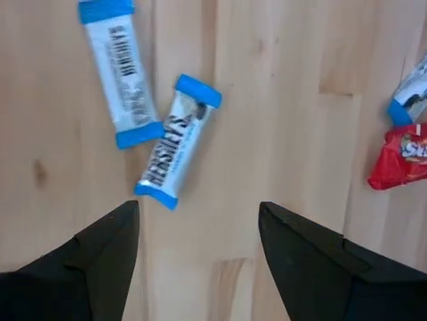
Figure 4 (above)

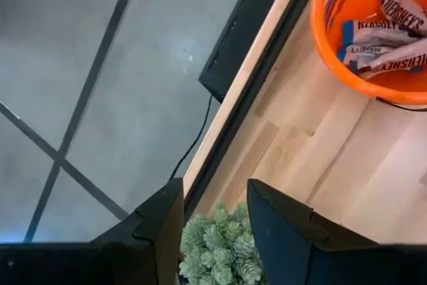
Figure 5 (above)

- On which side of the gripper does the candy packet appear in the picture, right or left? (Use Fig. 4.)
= left
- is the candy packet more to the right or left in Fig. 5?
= right
